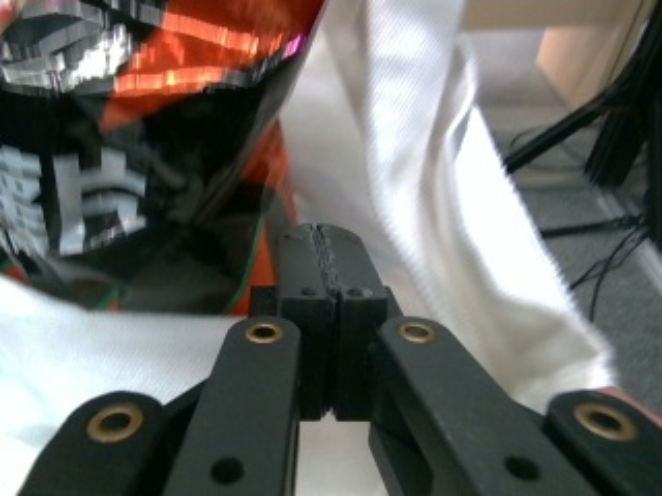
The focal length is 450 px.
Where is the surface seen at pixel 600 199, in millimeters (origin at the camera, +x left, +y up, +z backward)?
(-780, 142, -1381)

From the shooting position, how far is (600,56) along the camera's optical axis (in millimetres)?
1596

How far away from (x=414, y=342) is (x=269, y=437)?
0.094 feet

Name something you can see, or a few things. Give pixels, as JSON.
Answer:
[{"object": "chip bag", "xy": [58, 156]}]

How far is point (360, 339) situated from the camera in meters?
0.083

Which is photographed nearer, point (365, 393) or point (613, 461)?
point (613, 461)

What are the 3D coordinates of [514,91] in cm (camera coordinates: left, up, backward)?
(-74.7, 64.4, -192.1)

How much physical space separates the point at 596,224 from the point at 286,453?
1.445m

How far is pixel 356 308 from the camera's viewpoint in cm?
8.1

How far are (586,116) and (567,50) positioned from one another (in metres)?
0.656

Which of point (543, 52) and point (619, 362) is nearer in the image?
point (619, 362)

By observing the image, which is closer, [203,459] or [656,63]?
[203,459]

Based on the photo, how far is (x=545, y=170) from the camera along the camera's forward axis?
1.502 meters

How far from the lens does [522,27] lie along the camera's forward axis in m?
1.507

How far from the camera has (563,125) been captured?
4.470 feet

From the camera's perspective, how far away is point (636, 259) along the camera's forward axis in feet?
3.981

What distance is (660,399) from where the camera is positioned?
950 millimetres

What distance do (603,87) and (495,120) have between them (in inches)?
13.44
